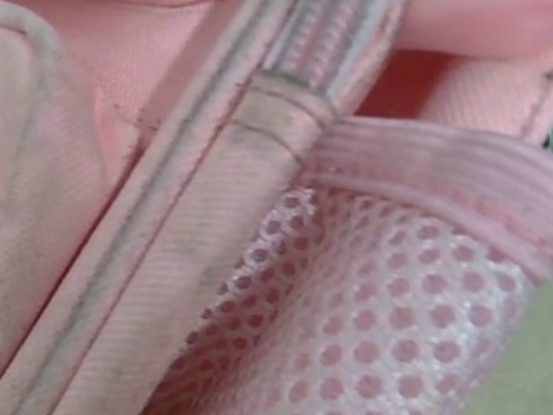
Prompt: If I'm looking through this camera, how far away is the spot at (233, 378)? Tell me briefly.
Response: 0.076 meters from the camera.

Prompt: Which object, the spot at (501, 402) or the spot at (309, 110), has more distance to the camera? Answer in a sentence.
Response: I think the spot at (501, 402).

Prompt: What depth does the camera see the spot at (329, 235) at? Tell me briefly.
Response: 0.077 meters or so.

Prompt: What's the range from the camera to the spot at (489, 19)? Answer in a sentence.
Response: The camera is 0.078 meters from the spot at (489, 19).

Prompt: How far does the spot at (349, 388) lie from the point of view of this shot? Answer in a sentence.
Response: I'd estimate 0.064 meters.

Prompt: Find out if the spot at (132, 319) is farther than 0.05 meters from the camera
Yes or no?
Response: Yes

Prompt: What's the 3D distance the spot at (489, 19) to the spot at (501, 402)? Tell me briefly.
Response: Straight line: 0.150 meters.

